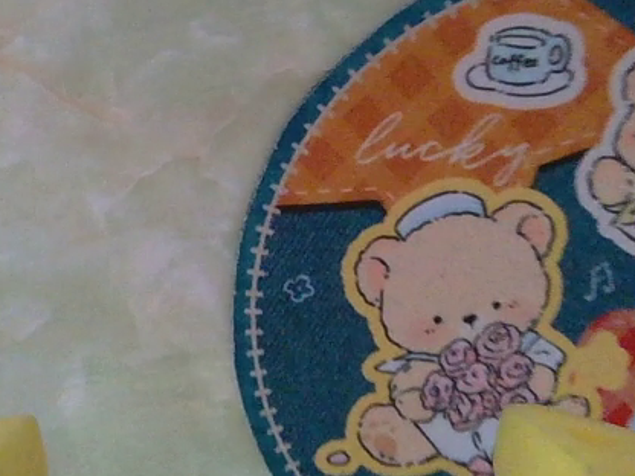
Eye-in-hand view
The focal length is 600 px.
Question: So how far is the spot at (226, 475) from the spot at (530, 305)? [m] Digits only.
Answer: 0.091

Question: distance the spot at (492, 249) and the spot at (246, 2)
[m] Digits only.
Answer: 0.086

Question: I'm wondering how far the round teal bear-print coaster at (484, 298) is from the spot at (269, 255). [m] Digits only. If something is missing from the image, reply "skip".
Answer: 0.056

